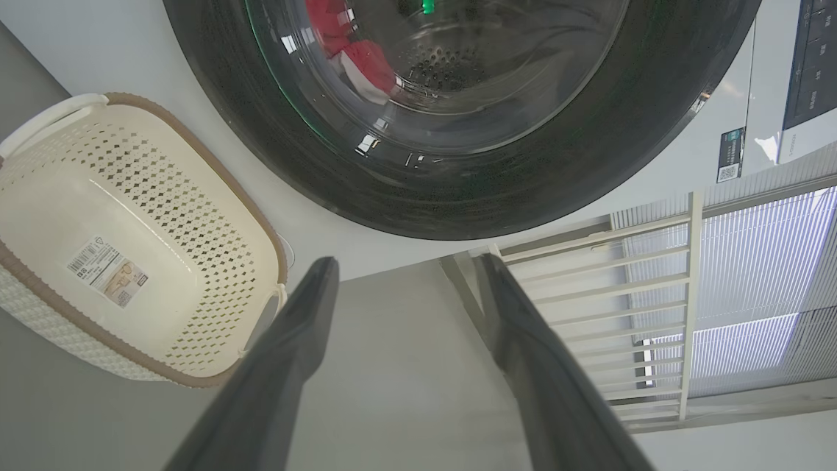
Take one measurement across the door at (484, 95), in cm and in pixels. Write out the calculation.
True span ≈ 47.3 cm
Edges: (208, 95), (710, 95)
Apparent span = 710 − 208 = 502 px
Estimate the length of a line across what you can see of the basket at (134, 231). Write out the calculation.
True span ≈ 24.4 cm
Edges: (52, 341), (201, 142)
Apparent span = √((201 − 52)² + (341 − 142)²) = 249 px
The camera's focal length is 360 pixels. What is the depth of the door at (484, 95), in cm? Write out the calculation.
Depth = focal length × true span / apparent span = 360 × 47.3 / 502 = 33.9 cm
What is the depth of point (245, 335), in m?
0.418
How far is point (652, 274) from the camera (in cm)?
160.8
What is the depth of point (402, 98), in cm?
44.0
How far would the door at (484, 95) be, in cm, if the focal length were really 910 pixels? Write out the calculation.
Depth = focal length × true span / apparent span = 910 × 47.3 / 502 = 85.7 cm
